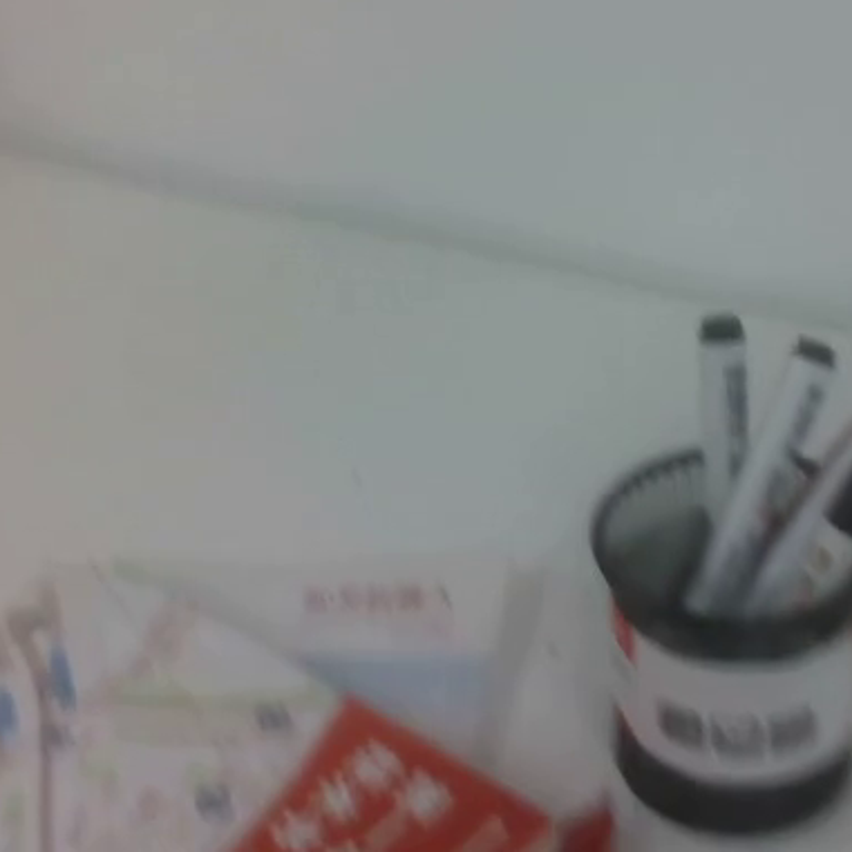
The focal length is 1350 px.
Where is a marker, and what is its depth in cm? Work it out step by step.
Location: (768, 477)
Opposite edges: (708, 614), (826, 348)
Size in the image = √((826 - 708)² + (614 - 348)²) = 291 px
True size ≈ 9.1 cm
Depth = focal length · true size / size in the image = 1350 · 9.1 / 291 = 42.2 cm
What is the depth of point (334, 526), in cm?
61.6
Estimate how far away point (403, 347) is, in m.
0.751
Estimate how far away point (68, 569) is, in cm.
60.6
